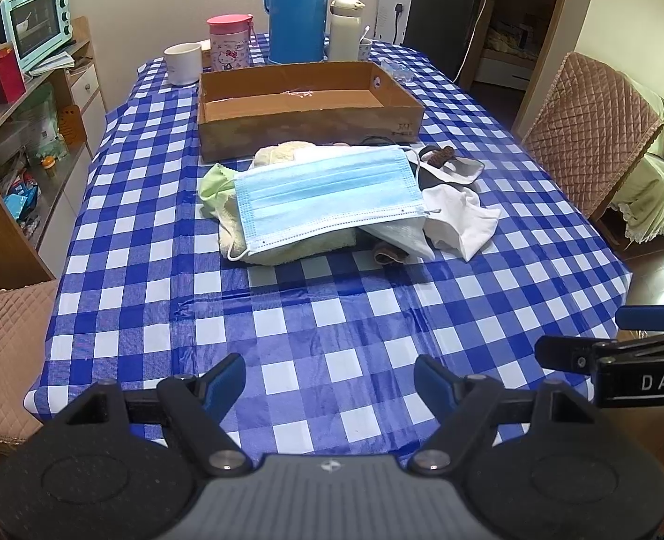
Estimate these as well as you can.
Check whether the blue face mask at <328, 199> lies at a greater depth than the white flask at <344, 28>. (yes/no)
No.

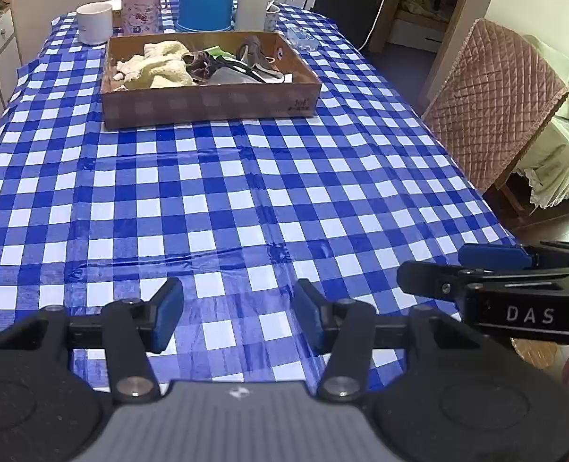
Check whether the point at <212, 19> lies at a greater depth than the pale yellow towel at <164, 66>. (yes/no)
Yes.

